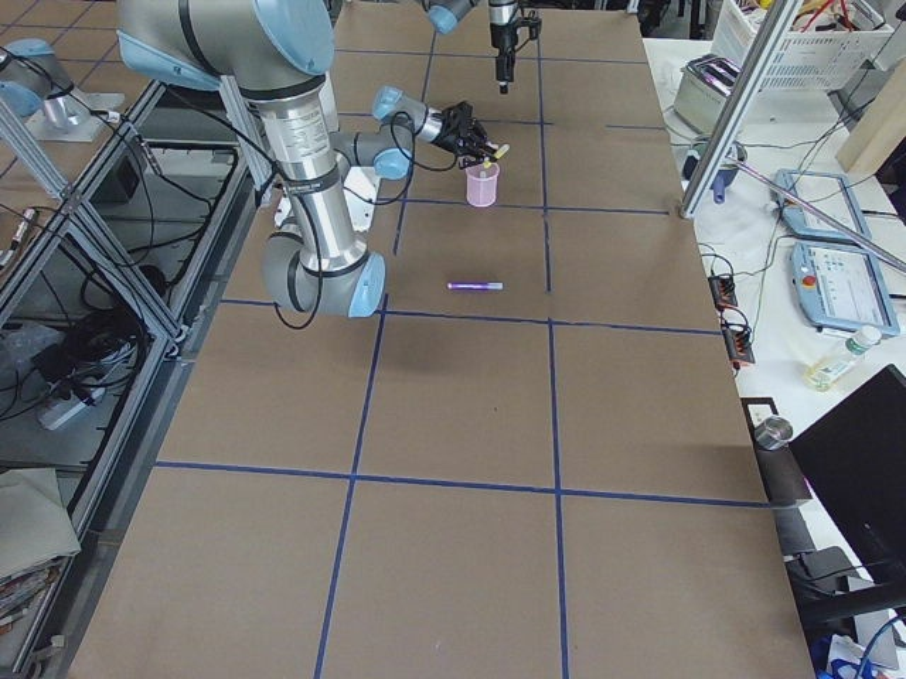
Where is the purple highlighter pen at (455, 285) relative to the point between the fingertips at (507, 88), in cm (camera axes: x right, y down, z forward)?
-15.2, 58.4, -20.9
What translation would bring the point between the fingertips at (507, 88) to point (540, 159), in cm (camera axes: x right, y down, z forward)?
10.9, 17.4, 9.0
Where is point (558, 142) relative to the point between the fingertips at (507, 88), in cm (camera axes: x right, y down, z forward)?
17.6, 10.2, 14.6
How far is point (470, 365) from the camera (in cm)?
117.5
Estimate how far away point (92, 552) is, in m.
1.742
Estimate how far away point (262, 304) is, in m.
1.263
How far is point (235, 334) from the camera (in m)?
1.218
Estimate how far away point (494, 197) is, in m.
1.481
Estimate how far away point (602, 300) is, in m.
1.279
